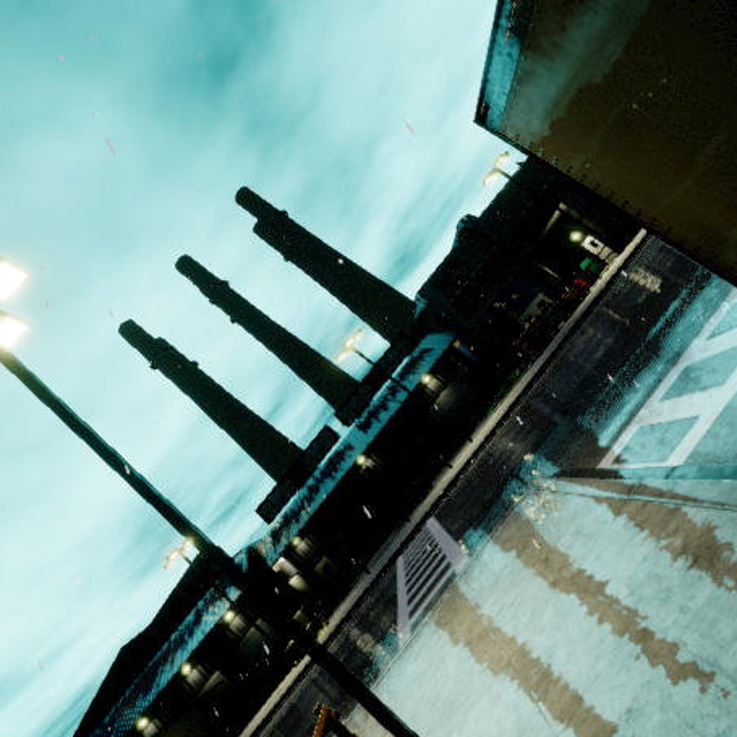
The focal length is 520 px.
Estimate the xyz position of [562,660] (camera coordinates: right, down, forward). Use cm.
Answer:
(198, 300, 540)

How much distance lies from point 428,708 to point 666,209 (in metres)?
7.31

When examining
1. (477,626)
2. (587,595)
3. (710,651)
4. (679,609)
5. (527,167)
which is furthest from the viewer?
(527,167)

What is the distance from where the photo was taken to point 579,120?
359 centimetres

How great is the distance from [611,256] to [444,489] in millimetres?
20742

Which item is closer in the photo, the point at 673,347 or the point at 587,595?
the point at 587,595

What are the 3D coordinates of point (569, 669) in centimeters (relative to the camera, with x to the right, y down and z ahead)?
(196, 297, 518)

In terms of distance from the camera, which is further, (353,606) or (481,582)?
(353,606)

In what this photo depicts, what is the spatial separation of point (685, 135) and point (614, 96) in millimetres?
469

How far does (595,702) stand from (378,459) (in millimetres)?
42822

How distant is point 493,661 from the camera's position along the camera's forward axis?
6831mm

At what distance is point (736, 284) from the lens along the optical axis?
154 inches

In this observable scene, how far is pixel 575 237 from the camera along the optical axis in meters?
36.5

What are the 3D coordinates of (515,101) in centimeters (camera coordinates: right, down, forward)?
(105, -191, 382)

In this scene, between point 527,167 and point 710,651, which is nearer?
point 710,651

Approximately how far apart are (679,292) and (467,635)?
34.4 feet

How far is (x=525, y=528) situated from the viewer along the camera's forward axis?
32.1ft

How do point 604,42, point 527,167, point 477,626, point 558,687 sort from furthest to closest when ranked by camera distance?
point 527,167
point 477,626
point 558,687
point 604,42

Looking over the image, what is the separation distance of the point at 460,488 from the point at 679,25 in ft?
74.6

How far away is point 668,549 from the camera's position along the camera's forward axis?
5.20 metres

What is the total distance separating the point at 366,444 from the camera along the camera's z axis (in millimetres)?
41563

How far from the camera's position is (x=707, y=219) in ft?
11.8

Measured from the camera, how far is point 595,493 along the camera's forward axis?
7.91m
